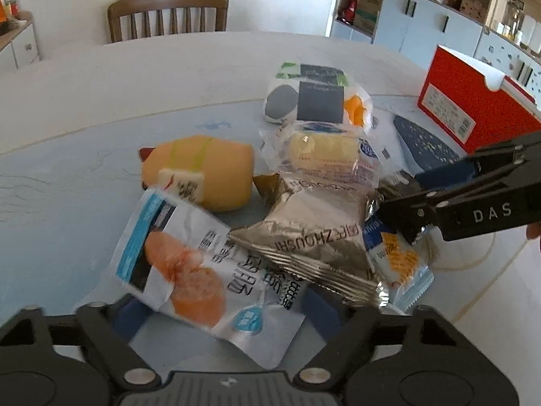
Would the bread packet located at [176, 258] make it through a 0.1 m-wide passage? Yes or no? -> Yes.
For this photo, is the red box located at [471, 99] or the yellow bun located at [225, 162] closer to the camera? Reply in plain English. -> For the red box located at [471, 99] versus the yellow bun located at [225, 162], closer to the camera is the yellow bun.
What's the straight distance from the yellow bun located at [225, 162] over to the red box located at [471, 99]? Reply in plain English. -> The straight-line distance between the yellow bun located at [225, 162] and the red box located at [471, 99] is 0.358 m.
